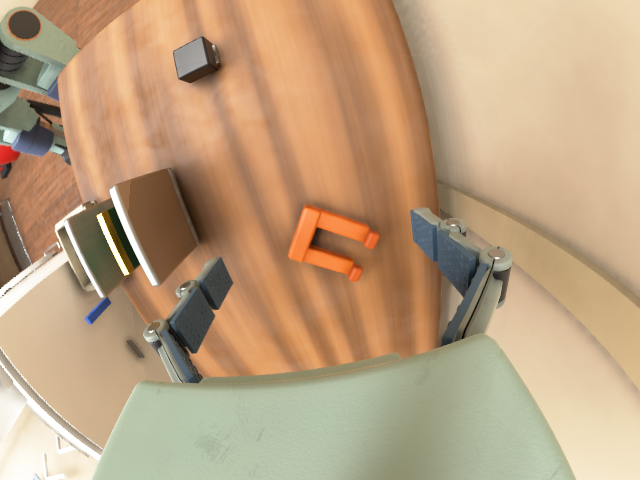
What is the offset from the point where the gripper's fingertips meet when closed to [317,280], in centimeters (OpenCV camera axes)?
(0.0, 3.4, 7.0)

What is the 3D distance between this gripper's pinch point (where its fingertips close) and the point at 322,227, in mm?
40

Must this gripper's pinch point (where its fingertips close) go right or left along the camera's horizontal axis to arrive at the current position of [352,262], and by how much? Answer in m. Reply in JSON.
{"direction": "right", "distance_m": 0.032}

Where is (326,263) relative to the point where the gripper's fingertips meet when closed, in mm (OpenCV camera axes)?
(9, 15, 49)

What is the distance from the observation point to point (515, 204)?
0.128 metres

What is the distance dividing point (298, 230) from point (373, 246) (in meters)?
0.064

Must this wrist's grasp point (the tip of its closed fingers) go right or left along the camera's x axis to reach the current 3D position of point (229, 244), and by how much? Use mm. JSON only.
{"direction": "left", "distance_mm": 84}

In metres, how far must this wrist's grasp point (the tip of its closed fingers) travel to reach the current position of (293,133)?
0.096

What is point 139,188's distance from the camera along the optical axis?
143 mm

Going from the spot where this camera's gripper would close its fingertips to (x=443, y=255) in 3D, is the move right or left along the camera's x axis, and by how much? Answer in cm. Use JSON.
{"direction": "right", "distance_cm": 6.8}

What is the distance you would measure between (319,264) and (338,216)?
0.047 meters

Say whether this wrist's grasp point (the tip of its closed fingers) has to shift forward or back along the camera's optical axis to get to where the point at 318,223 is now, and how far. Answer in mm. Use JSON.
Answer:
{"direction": "forward", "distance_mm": 34}

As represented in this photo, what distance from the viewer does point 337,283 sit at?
24.2 centimetres

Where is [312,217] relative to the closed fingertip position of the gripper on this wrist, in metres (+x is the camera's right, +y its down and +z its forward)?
(-0.003, -0.025, 0.029)

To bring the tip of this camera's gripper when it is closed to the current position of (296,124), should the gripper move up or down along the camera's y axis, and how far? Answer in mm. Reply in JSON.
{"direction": "up", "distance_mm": 100}

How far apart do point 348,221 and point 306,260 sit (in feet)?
0.168

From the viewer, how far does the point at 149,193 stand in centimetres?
15.5

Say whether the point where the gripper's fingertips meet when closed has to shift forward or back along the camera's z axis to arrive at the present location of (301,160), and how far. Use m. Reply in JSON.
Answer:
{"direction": "forward", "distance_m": 0.024}

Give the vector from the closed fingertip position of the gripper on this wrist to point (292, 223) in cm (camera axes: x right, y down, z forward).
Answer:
(-2.2, -2.1, 4.6)

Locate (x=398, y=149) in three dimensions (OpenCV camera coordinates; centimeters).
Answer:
(6.7, -7.7, 19.1)
